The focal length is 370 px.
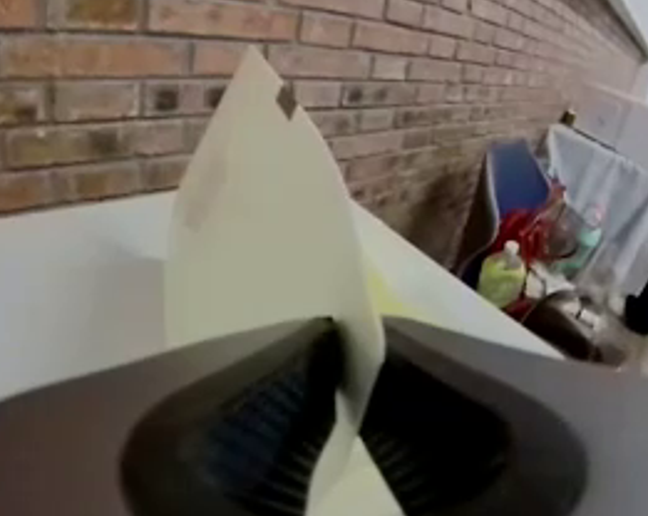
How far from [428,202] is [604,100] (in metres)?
1.141

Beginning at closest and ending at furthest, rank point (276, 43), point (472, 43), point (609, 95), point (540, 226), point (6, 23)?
point (6, 23) → point (276, 43) → point (472, 43) → point (540, 226) → point (609, 95)

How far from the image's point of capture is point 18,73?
32.4cm

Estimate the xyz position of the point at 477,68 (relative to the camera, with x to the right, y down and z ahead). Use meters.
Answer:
(0.440, -0.510, 0.897)

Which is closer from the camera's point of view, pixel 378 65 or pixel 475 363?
pixel 475 363

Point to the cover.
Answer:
(252, 217)

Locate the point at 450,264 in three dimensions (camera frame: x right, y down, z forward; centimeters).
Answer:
(53.6, 4.1, 158.1)

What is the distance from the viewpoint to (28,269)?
14.82 inches

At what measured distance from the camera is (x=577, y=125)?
5.072 ft

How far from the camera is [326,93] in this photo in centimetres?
62.6

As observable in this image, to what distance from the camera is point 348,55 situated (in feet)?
1.974

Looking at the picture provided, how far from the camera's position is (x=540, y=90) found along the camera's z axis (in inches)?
50.50

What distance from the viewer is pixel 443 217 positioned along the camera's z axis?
4.249 feet

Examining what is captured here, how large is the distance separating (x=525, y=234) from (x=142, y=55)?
98.0 centimetres

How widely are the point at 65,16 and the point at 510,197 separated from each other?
111.5 centimetres

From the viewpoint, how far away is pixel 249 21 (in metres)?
0.453

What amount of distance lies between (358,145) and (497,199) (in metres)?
0.453

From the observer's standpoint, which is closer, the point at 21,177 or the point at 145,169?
the point at 21,177
